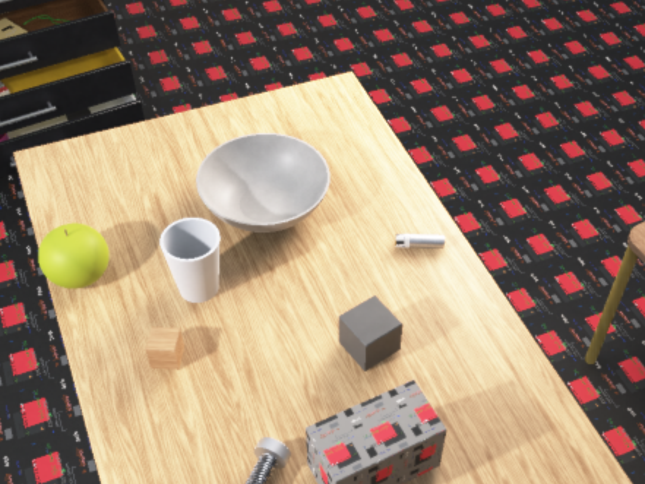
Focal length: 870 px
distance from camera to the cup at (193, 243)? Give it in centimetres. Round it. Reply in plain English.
It's roughly 109 cm from the lens.
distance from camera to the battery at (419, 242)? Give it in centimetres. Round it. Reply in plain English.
It's roughly 114 cm from the lens.
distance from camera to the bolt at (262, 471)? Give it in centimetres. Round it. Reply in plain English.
It's roughly 91 cm from the lens.
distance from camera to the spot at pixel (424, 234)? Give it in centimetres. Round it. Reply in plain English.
It's roughly 115 cm from the lens.
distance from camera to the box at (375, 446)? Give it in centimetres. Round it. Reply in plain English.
It's roughly 87 cm from the lens.
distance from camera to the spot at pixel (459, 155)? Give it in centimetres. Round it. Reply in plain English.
It's roughly 261 cm from the lens.
